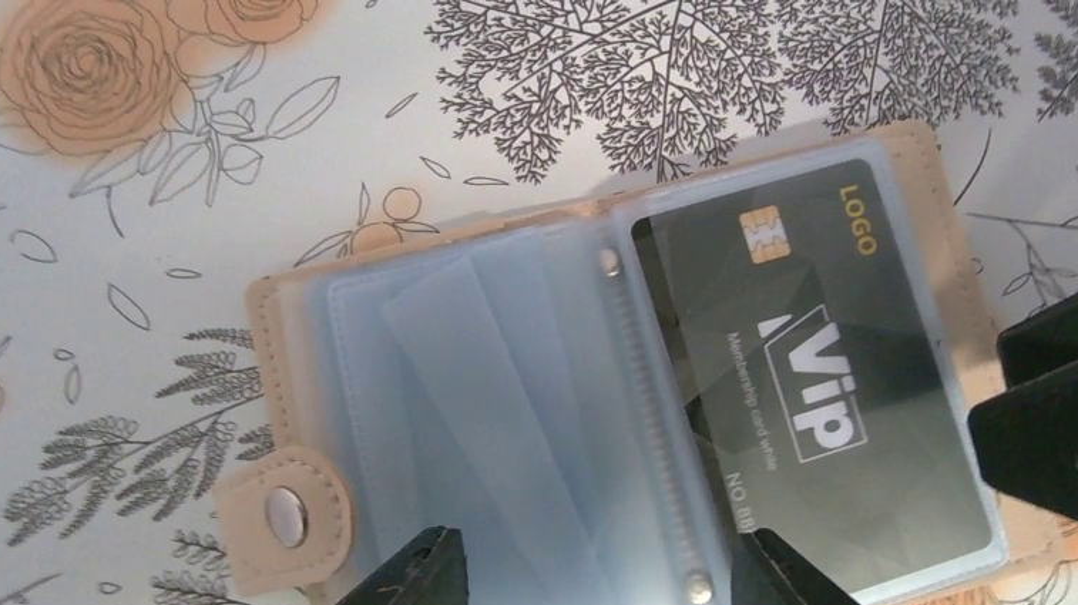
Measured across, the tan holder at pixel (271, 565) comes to 3 centimetres.
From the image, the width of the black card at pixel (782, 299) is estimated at 5 centimetres.
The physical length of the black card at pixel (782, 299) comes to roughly 9 centimetres.
